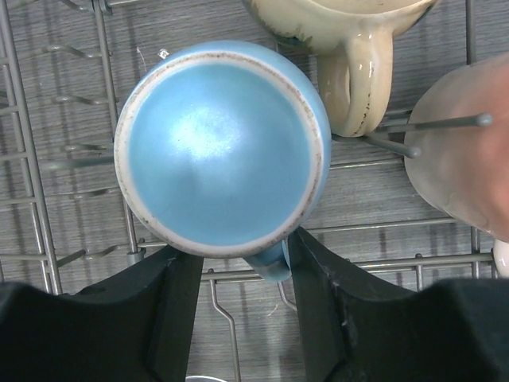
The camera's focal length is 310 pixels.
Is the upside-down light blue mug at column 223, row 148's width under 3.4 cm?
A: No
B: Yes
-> A: No
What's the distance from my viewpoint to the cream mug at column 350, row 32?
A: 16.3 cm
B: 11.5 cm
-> B: 11.5 cm
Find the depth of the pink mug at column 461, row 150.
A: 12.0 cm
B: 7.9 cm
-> A: 12.0 cm
